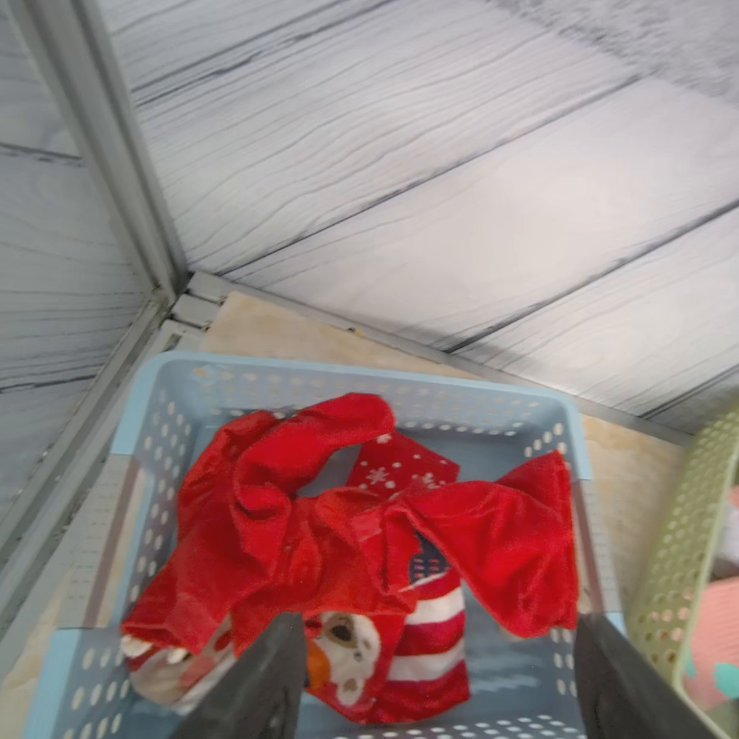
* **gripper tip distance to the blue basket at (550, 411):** 25 cm
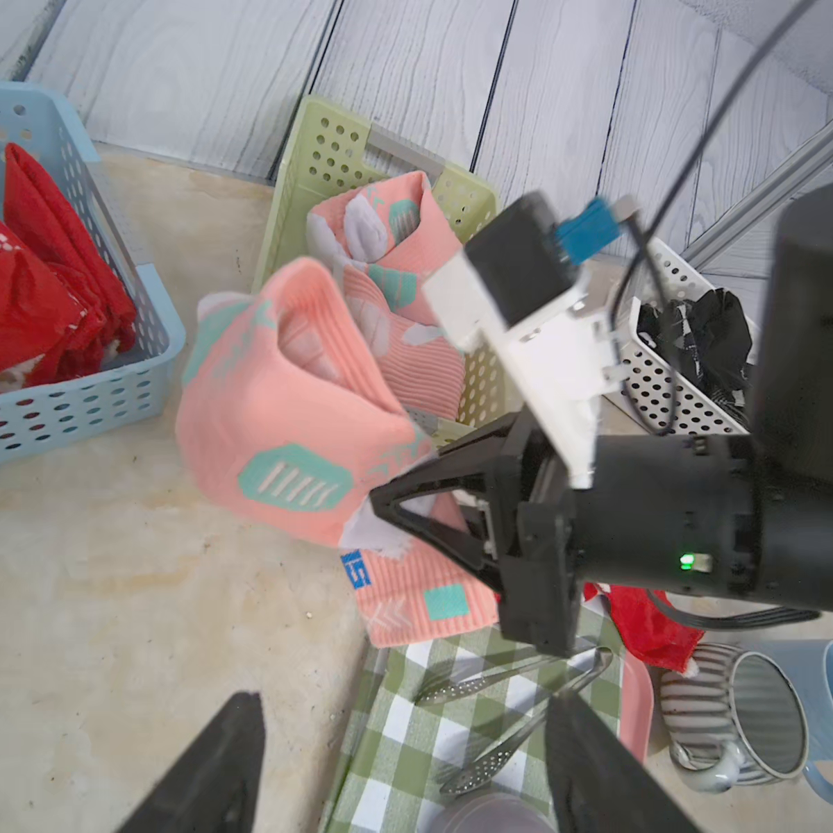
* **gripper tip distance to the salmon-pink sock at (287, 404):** 11 cm
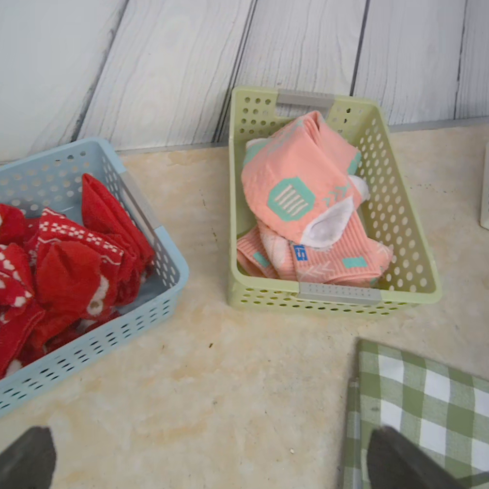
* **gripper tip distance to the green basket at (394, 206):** 39 cm
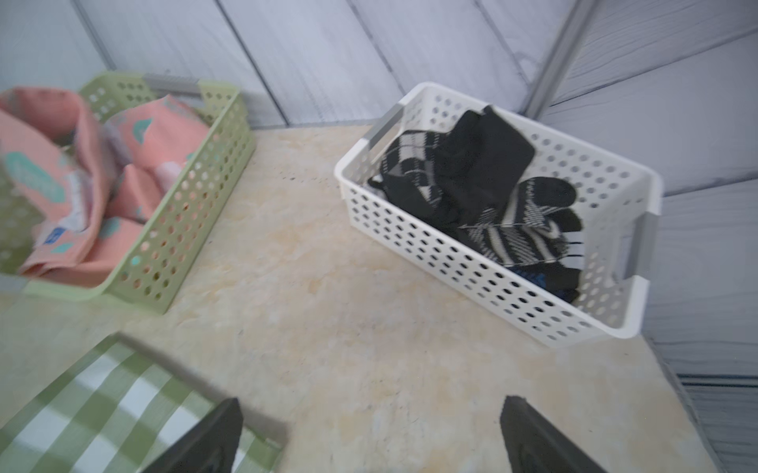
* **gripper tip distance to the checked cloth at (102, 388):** 29 cm
